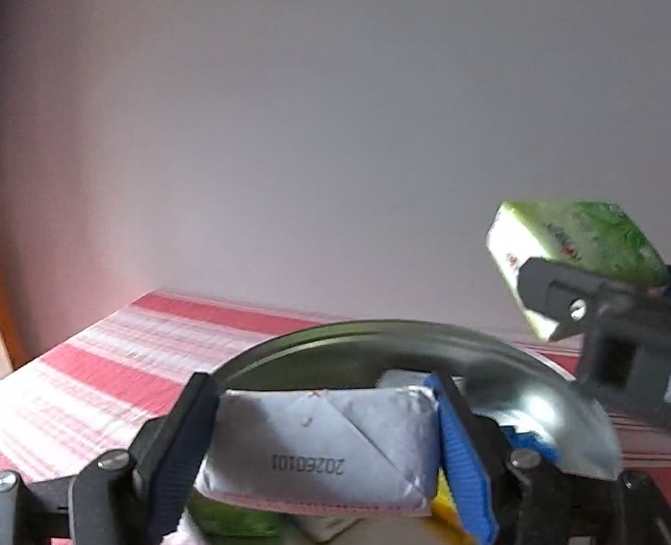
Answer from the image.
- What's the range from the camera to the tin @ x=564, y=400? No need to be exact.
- 0.26 m
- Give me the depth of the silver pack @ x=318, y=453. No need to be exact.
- 0.10 m
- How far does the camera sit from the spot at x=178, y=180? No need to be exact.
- 0.56 m
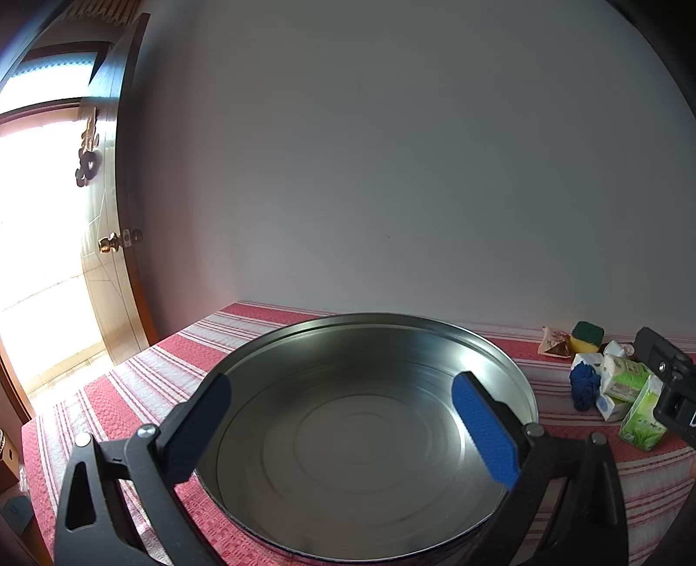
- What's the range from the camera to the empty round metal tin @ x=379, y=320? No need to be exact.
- 0.29 m
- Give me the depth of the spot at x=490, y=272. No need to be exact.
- 0.35 m
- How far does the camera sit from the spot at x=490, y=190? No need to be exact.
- 0.31 m
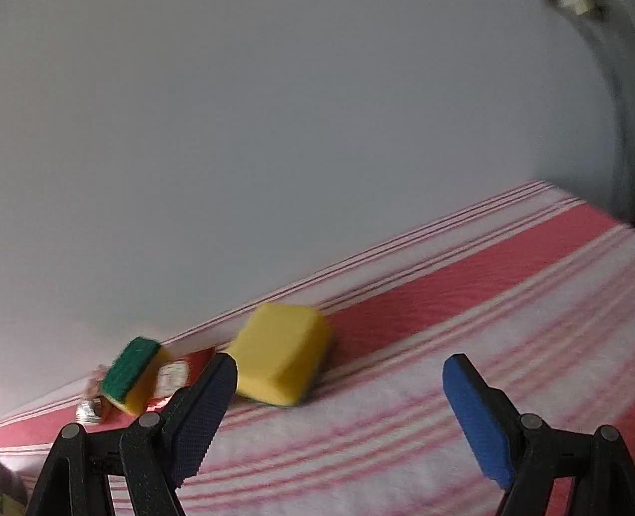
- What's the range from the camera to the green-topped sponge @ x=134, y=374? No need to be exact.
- 0.20 m
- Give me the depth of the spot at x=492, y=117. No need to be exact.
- 0.25 m
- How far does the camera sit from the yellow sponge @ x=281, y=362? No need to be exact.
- 0.16 m
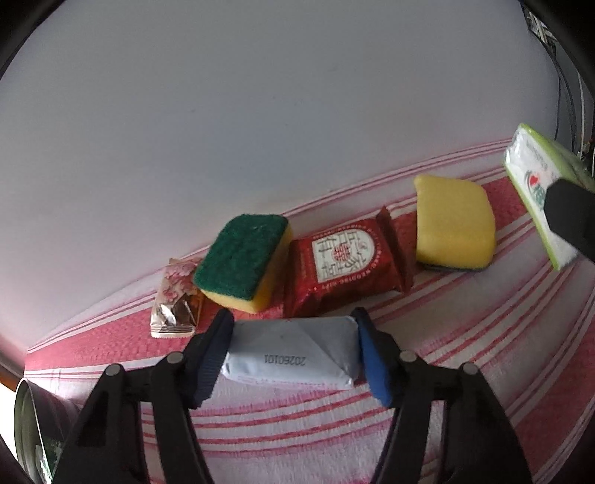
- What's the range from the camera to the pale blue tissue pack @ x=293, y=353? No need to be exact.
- 0.10 m
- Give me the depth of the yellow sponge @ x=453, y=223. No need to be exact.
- 0.11 m
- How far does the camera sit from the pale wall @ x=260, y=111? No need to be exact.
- 0.15 m
